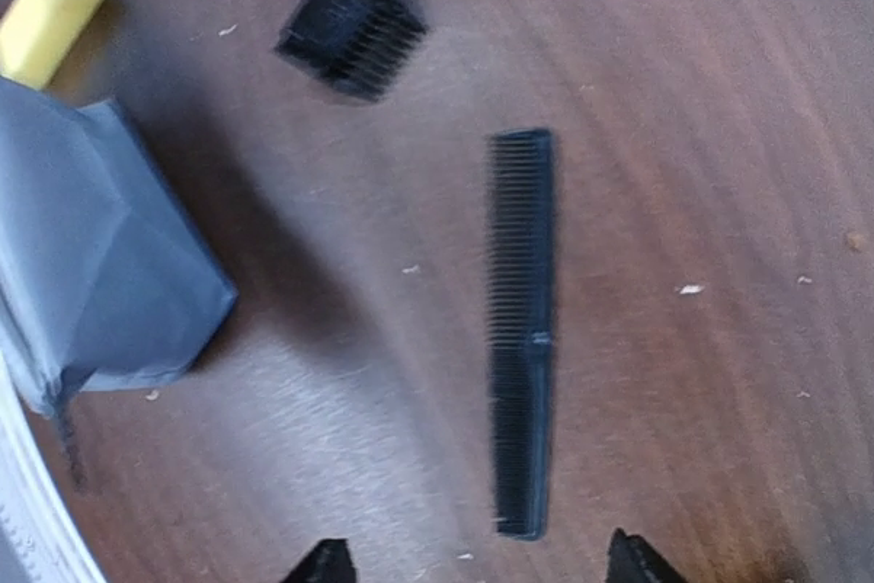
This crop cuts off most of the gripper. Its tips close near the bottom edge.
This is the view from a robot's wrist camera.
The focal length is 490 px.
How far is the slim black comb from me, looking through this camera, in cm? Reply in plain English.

The estimated depth of the slim black comb from the camera is 19.4 centimeters.

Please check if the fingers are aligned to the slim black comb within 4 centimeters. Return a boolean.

True

